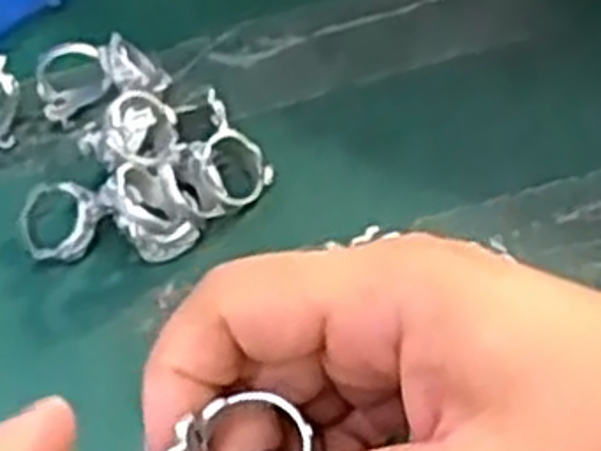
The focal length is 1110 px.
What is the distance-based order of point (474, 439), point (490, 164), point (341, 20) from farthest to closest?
point (341, 20) → point (490, 164) → point (474, 439)

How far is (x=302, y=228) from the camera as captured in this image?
35.9 centimetres

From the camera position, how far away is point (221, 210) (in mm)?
361

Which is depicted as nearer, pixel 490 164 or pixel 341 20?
pixel 490 164

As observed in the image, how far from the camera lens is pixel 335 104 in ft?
1.255

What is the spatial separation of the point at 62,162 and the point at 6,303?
0.189 ft

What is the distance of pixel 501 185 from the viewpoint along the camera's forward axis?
0.359 m

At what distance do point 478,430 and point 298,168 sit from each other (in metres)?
0.177

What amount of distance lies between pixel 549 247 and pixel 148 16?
17.5 centimetres

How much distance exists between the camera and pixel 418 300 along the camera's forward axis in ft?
0.700

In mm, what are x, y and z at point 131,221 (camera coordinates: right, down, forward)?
(-52, -1, 345)

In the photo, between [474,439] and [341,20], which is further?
[341,20]

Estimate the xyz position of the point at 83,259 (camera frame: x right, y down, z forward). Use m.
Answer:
(-0.069, 0.011, 0.362)

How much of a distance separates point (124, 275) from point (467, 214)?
112 millimetres

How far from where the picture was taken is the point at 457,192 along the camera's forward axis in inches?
14.11

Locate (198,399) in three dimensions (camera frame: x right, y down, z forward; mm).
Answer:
(-21, 35, 228)

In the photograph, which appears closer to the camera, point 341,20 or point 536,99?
point 536,99

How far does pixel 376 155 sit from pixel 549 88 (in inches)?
2.56

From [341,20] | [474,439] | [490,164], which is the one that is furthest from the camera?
[341,20]

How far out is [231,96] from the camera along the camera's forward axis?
15.42 inches

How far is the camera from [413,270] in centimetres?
21.6

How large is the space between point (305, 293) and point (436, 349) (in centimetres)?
2.8

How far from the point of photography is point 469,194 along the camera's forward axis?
1.173ft
